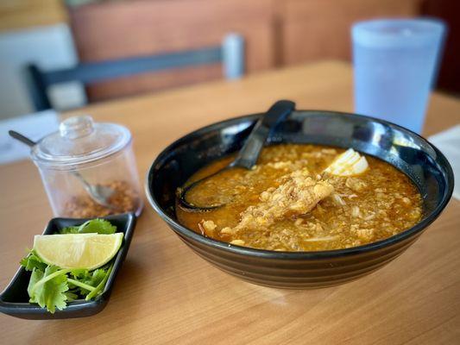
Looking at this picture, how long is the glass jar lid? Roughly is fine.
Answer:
8 cm
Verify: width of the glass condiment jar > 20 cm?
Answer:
no
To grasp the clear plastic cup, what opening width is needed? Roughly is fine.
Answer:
8 cm
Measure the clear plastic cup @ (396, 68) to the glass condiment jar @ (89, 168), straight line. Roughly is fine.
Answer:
29 cm
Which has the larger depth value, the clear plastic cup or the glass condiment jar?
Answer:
the clear plastic cup
